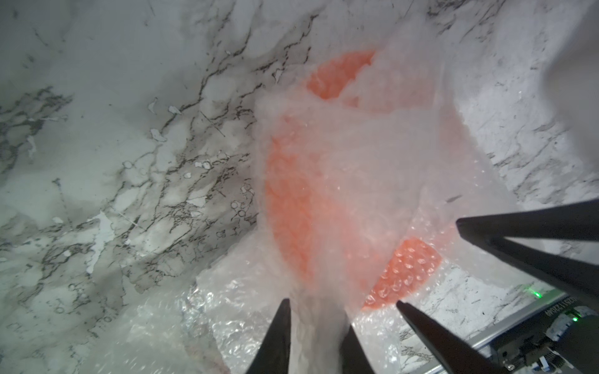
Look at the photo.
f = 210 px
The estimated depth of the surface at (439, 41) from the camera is 14.3 cm.
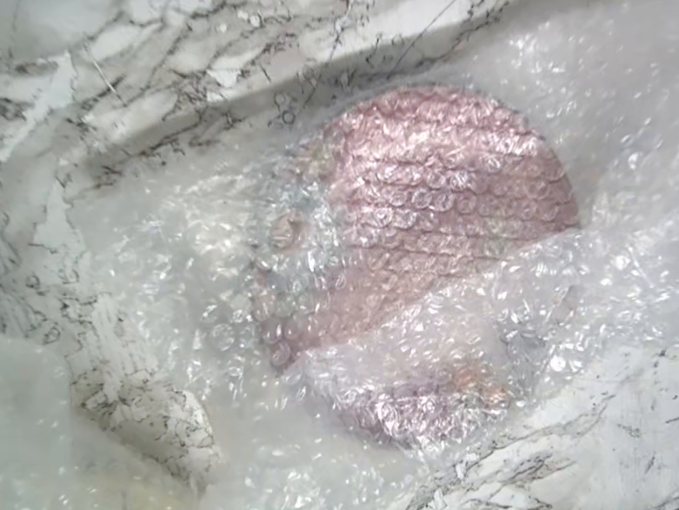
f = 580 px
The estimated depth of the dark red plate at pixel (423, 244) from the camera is 28.1 cm.
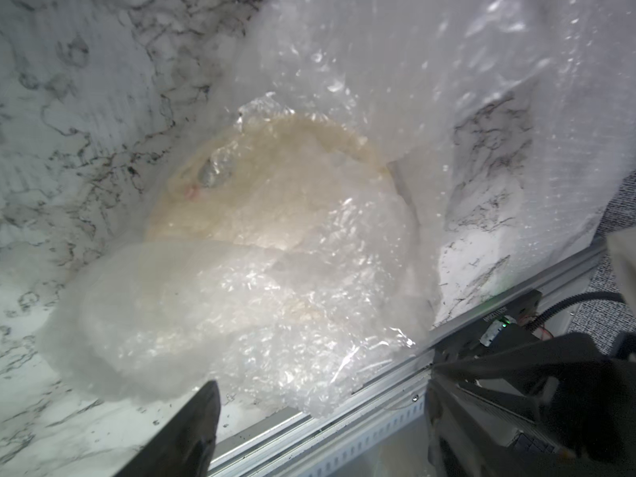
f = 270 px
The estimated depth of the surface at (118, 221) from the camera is 12.0 cm.
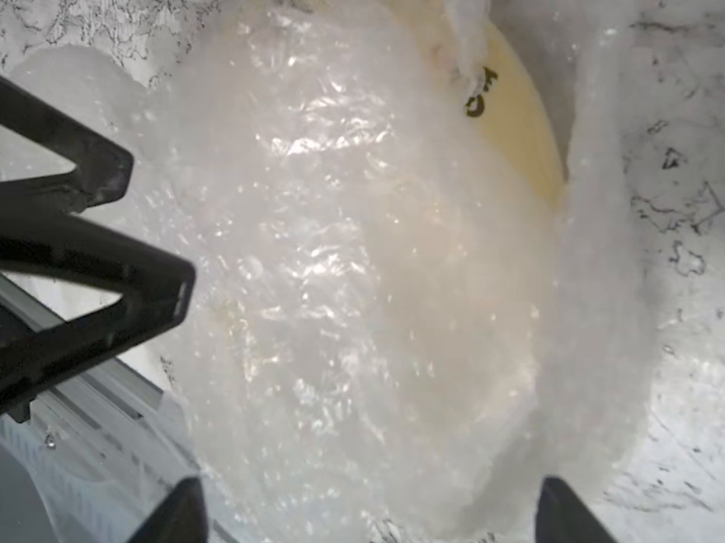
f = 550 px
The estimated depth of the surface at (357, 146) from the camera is 12.7 cm.
